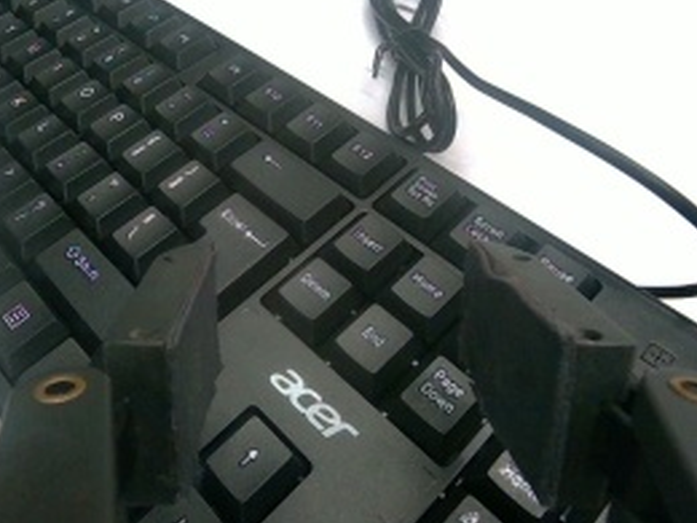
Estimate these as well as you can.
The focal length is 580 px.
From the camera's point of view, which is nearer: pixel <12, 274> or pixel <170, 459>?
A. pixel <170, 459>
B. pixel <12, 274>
A
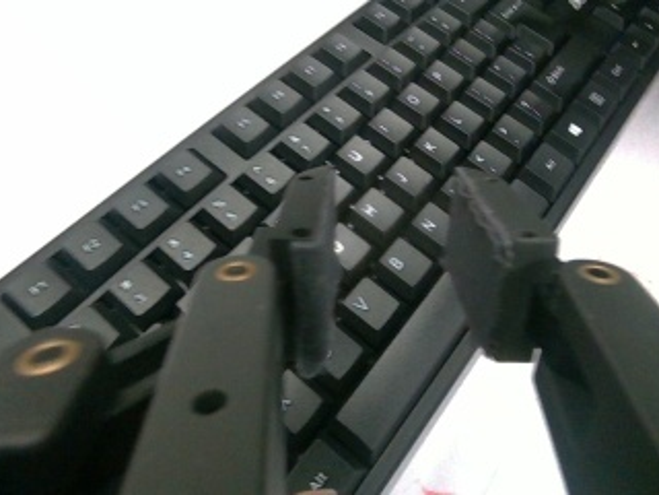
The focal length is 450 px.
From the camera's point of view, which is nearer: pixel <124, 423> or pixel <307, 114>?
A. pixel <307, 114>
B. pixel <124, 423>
B
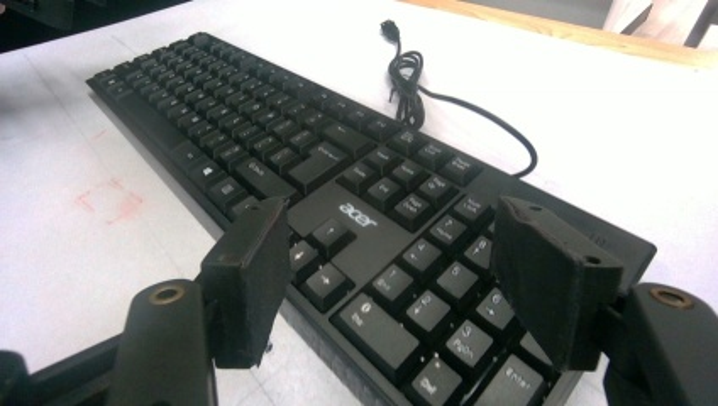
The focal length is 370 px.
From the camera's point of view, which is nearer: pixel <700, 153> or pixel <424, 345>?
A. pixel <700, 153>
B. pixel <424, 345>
B
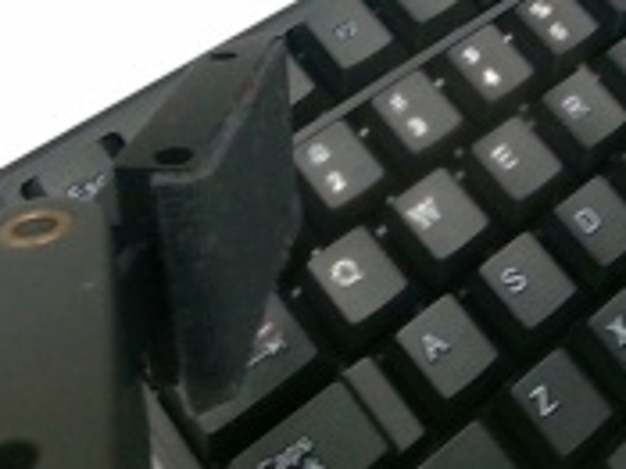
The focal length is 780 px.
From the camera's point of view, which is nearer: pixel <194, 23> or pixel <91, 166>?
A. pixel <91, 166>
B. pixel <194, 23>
A
